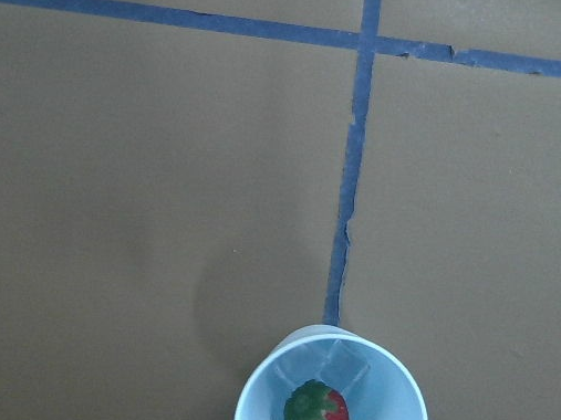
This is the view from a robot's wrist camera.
depth of pixel (149, 176) Around 29.1 cm
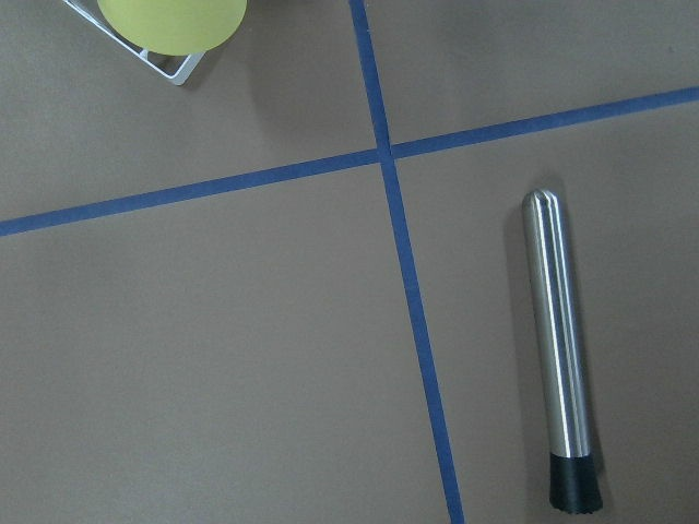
depth of pixel (39, 505) Around 34.9 cm
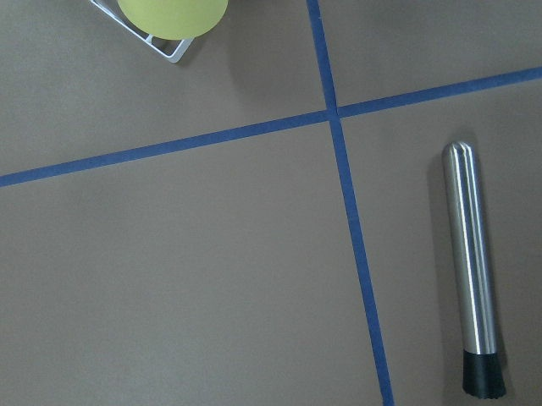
depth of pixel (380, 356) Around 34.6 cm
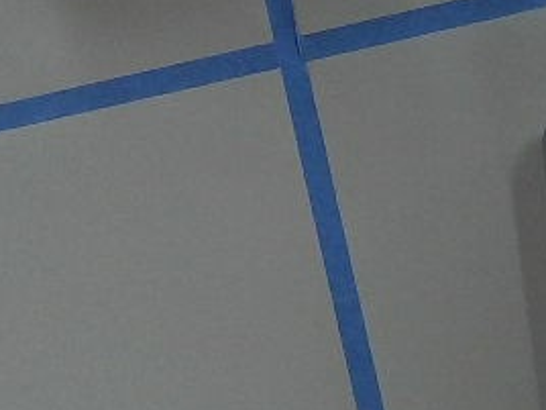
depth of pixel (343, 72) Around 35.2 cm
